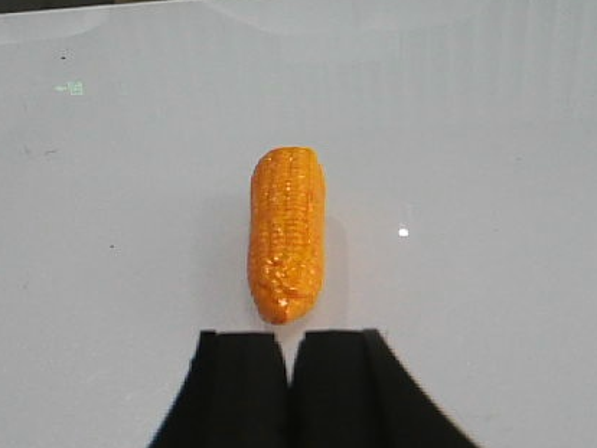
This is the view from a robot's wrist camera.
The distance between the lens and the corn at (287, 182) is 40 cm.
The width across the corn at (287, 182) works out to 4 cm.
